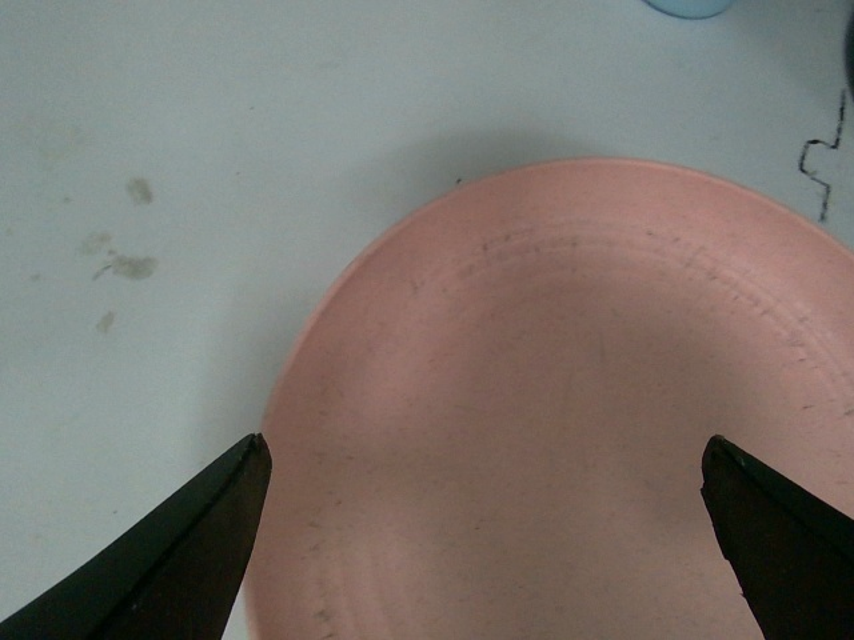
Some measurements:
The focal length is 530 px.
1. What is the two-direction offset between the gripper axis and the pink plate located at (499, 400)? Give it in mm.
15 mm right, 40 mm down
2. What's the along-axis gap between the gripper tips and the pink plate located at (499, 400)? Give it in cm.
approx. 6.3 cm
